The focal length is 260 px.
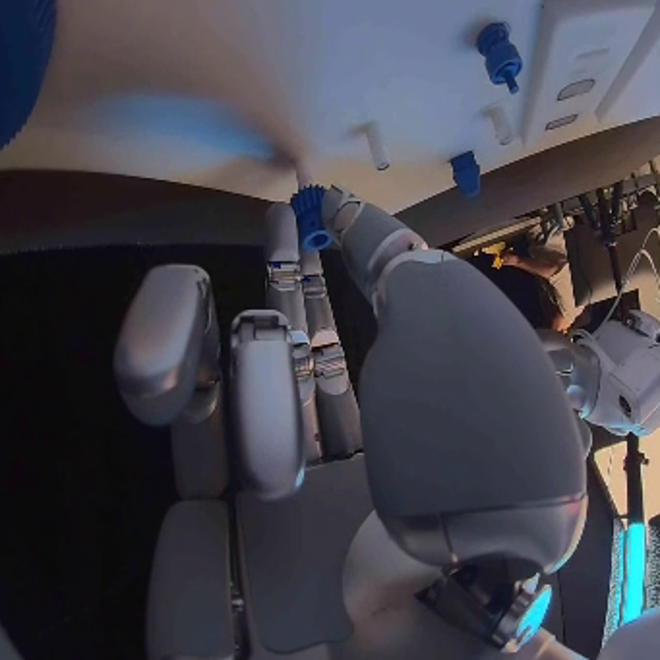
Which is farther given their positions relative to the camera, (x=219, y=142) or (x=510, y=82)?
(x=219, y=142)

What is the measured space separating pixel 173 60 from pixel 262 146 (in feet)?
0.183

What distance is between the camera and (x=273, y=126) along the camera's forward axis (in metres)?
0.096

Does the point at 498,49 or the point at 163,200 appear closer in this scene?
the point at 498,49

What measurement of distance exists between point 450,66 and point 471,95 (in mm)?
29

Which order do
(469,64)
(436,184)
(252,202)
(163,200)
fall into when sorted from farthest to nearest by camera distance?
(436,184), (252,202), (163,200), (469,64)

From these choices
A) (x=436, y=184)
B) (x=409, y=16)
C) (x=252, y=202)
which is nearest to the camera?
(x=409, y=16)

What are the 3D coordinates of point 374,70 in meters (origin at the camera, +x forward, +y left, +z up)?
(0.077, -0.014, 0.078)

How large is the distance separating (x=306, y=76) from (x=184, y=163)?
0.062m

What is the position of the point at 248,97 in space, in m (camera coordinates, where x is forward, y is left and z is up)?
(0.077, 0.032, 0.065)

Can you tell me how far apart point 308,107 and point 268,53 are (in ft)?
0.101

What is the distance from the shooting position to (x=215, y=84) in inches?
2.62

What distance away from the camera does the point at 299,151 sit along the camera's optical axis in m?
0.118

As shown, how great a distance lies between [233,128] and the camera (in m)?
0.089

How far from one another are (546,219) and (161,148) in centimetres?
164.0

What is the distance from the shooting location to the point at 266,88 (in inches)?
2.97

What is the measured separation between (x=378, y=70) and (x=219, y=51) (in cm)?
5.7

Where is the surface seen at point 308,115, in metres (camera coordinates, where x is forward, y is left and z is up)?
(0.095, 0.011, 0.072)

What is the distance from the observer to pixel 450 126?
0.120 metres

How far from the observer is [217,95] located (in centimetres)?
7.2

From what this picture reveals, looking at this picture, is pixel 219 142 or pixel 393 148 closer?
pixel 219 142

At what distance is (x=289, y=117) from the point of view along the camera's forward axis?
93 mm

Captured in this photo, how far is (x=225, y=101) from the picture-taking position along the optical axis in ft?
0.247
